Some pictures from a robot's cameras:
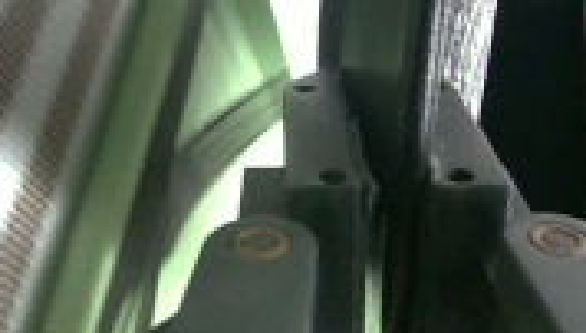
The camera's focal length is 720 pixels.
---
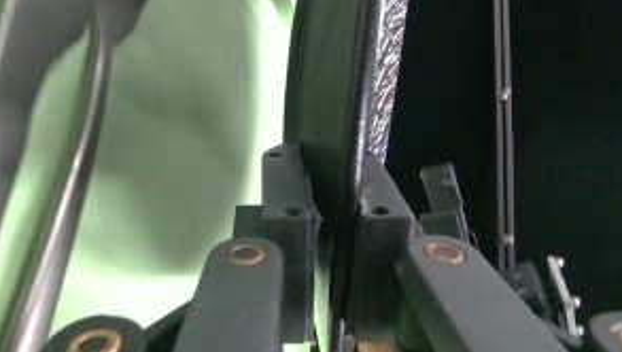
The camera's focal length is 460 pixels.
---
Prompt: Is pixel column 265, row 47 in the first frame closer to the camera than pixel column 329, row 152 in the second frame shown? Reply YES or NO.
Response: NO

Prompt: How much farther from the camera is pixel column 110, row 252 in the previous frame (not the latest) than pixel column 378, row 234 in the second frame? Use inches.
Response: 2.8 in

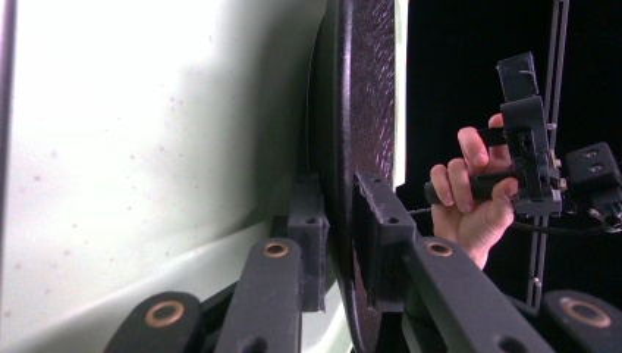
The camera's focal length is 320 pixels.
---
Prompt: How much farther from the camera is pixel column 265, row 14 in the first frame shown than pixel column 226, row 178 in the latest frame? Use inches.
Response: 6.0 in

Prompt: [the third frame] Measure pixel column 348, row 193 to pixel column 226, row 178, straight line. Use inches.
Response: Around 1.4 in

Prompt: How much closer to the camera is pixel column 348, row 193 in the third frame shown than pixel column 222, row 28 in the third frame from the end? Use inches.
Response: 5.5 in

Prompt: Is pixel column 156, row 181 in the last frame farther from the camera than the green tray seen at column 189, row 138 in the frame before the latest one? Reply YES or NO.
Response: NO

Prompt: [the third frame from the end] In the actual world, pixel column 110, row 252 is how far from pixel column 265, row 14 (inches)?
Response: Around 4.7 in

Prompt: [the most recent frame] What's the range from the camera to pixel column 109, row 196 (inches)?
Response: Around 2.3 in

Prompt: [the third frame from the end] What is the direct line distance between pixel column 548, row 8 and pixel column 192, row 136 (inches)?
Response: Around 50.3 in

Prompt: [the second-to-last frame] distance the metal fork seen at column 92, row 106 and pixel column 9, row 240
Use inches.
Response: Around 1.4 in

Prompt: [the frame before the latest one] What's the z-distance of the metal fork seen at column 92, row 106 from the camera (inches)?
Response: Around 4.1 in

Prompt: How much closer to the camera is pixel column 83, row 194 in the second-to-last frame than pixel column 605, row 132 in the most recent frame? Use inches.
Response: 29.4 in

